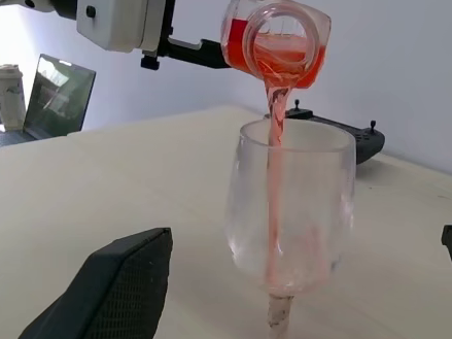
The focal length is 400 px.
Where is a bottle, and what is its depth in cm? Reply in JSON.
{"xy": [274, 41], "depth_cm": 20.5}
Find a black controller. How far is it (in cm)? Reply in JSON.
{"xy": [370, 140], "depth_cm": 58.3}
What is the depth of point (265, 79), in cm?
21.2
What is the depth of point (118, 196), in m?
0.487
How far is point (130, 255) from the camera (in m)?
0.077
